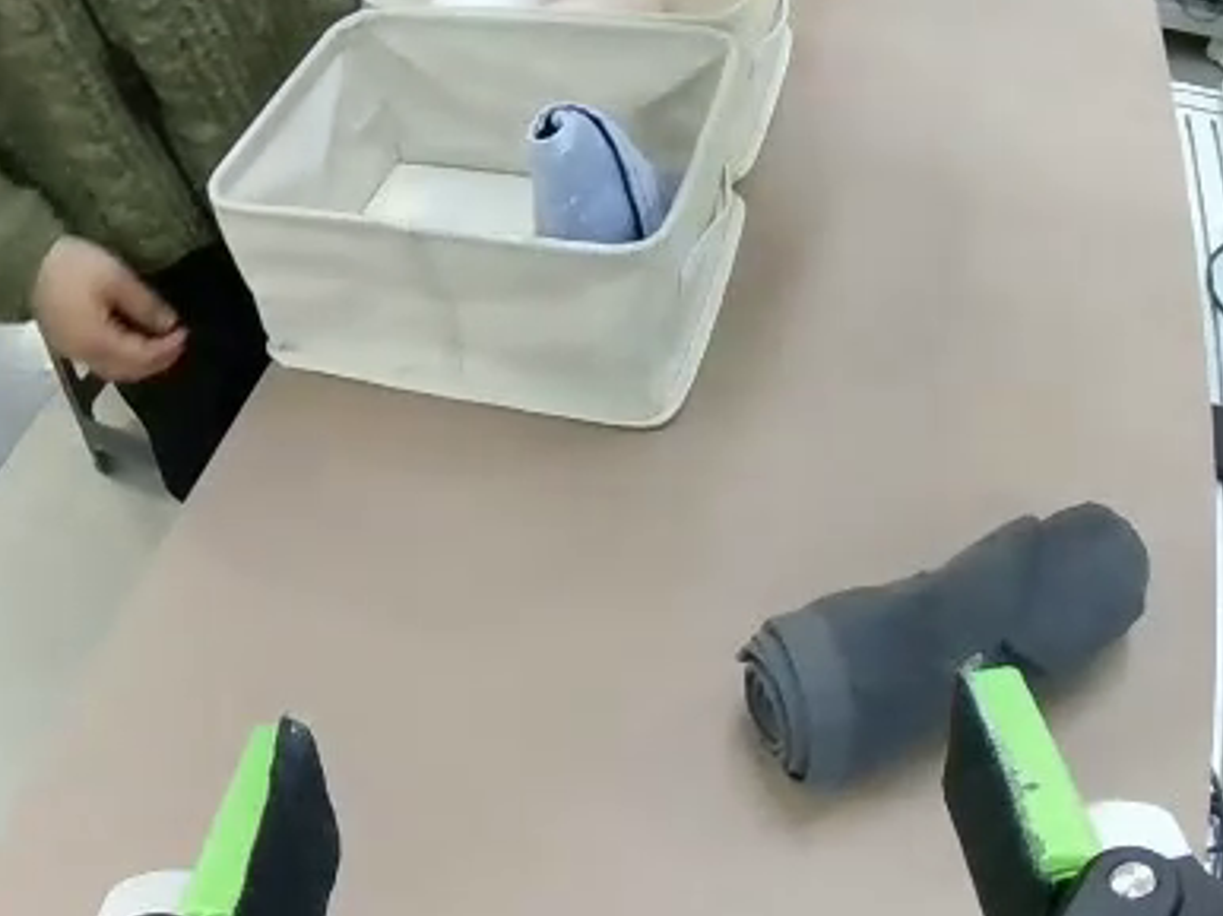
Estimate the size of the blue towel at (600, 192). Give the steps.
Physical size ≈ 6.8 cm
Opposite edges: (600, 115), (600, 242)
Size in pixels = 242 − 115 = 127 px
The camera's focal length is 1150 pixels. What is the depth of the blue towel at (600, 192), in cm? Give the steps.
Depth = focal length × physical size ÷ size in pixels = 1150 × 6.8 ÷ 127 = 61.6 cm
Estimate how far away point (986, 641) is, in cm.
47.4
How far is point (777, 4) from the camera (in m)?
0.81
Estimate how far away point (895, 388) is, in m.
0.66
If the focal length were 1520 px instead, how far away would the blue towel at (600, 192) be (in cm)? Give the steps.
Depth = focal length × physical size ÷ size in pixels = 1520 × 6.8 ÷ 127 = 81.4 cm
